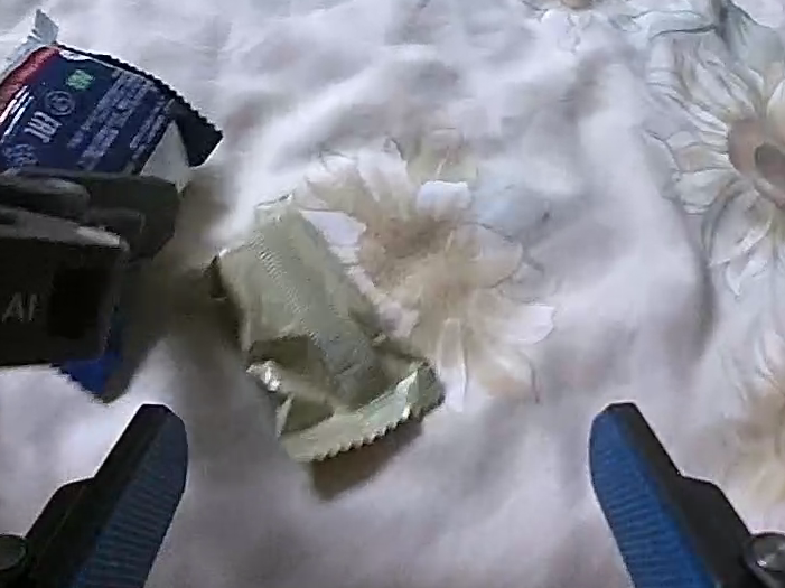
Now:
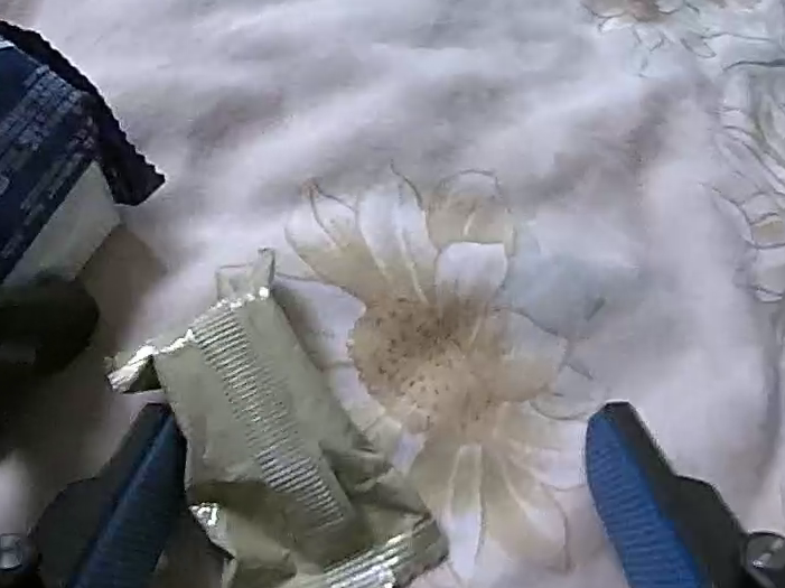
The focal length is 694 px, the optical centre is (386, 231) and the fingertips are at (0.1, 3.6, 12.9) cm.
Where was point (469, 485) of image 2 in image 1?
[454, 346]
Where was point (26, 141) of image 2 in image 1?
[123, 108]
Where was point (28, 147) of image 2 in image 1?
[126, 111]
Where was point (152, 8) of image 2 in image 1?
[182, 34]
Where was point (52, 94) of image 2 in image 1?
[133, 81]
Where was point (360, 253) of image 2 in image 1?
[360, 189]
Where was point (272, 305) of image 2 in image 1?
[300, 222]
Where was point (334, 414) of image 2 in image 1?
[349, 288]
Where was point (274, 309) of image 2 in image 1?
[301, 225]
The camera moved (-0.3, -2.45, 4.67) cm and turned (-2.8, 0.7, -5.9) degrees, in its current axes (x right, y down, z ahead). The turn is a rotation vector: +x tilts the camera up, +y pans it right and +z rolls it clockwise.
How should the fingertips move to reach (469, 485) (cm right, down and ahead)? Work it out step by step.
Same point in image 1: (454, 346)
Lens distortion: small
Corrected for the turn = (454, 346) rotated by (2.8, -0.7, 5.9) degrees = (435, 317)
Parallax in y = 317 − 485 = -168 px
Pixels from centre = 317 − 231 = 86 px
Depth = (focal length × move down − pixels from centre × move ahead) / parallax = (694 × (-2.45) − 86 × 4.67) / (-168) = (-1700.3 − 401.62) / (-168) = -2101.92 / (-168) = 12.5 cm
Right of the camera ≈ 1.6 cm
Down from the camera ≈ 4.8 cm
From the fingertips = (right, down, depth) − fingertips = (1.6, 4.8, 12.5) − (0.1, 3.6, 12.9) = (1.5, 1.2, -0.4) cm
Would closing now pinch that exact spot? maybe
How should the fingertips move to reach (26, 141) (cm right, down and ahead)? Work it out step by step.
Same point in image 1: (123, 108)
Lens distortion: too large to triangulate
Estimated depth ≈ 11.0 cm
Right of the camera ≈ -6.4 cm
Down from the camera ≈ -1.6 cm
From the fingertips = (right, down, depth) − fingertips = (-6.4, -1.6, 11.0) − (0.1, 3.6, 12.9) = (-6.5, -5.2, -1.9) cm
Would closing now pinch that exact spot? no
